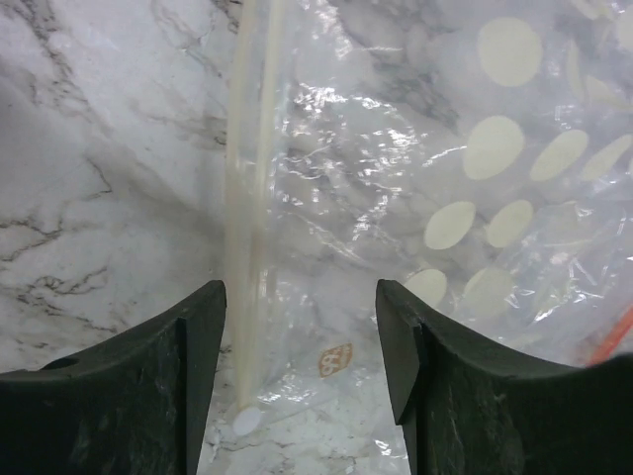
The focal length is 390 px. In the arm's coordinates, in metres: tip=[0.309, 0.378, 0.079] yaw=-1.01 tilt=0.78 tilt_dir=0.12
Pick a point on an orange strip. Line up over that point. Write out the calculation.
Orange strip: pixel (614, 338)
Where the gripper would land: (259, 255)
Error right in the image ~ 0.341 m
Error up in the image ~ -0.116 m
Image right, in the arm's axes = (cos(yaw), sin(yaw)) = (cos(-1.01), sin(-1.01)) = (0.532, -0.847)
Image up, in the arm's axes = (-sin(yaw), cos(yaw)) = (0.847, 0.532)
Move = error right * image right + error up * image up = 0.341 * (0.532, -0.847) + (-0.116) * (0.847, 0.532) = (0.083, -0.351) m
Goal = tip + move = (0.309, 0.378) + (0.083, -0.351) = (0.392, 0.027) m
Length of the move = sqrt(0.083**2 + (-0.351)**2) = 0.361 m
Lined up already (within 0.02 m)? 0.361 >= 0.02, so no
